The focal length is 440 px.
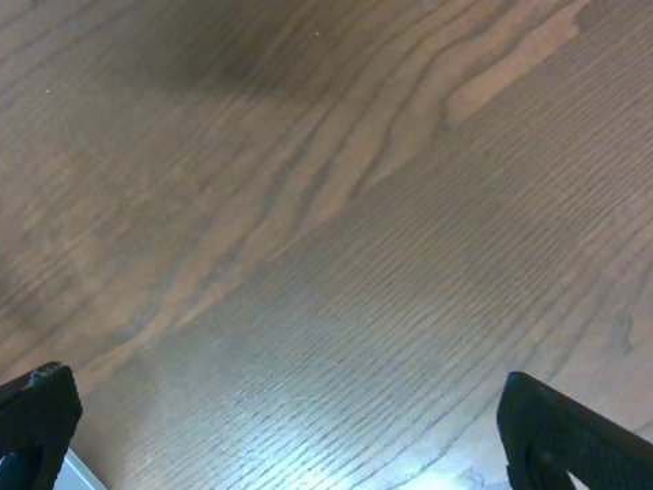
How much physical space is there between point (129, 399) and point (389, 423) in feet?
0.560

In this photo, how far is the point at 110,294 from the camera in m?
0.280

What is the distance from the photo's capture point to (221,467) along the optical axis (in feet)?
0.928

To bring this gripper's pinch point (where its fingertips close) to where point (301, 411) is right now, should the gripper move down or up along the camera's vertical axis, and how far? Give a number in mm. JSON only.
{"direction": "down", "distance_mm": 73}

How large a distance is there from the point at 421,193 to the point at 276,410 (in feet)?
0.551

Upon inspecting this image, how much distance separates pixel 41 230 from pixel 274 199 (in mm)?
158

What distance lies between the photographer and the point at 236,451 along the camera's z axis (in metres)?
0.283

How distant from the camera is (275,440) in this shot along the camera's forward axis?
285 millimetres

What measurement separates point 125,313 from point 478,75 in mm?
277

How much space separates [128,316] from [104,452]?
0.304 ft

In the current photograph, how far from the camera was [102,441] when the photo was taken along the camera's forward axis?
0.279 m

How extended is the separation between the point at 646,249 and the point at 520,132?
10.8 cm

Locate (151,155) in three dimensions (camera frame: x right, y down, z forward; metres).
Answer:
(-0.116, -0.059, 0.282)

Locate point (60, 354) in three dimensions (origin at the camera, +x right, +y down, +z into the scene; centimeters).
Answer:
(-17.8, 7.3, 27.8)

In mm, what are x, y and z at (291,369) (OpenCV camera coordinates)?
(-23, 81, 286)

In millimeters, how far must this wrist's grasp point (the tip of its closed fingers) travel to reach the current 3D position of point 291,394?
201

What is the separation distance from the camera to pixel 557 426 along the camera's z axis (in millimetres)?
79

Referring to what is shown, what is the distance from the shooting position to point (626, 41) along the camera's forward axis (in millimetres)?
297

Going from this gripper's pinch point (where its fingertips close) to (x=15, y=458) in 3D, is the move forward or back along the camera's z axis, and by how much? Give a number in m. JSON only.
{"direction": "back", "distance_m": 0.020}

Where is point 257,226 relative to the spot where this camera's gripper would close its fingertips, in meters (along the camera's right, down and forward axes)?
(-0.035, -0.046, 0.191)

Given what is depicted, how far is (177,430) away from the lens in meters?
0.282

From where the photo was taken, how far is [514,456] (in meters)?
0.093
